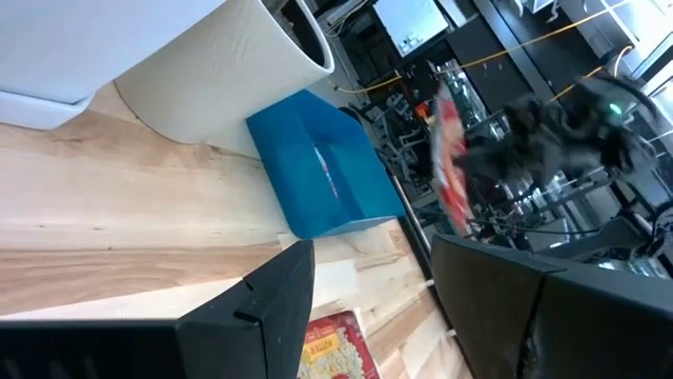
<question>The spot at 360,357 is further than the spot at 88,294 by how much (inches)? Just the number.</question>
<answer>6.4</answer>
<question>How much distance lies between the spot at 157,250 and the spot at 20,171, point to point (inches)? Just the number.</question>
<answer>3.2</answer>
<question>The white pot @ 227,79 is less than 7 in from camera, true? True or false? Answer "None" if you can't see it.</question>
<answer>False</answer>
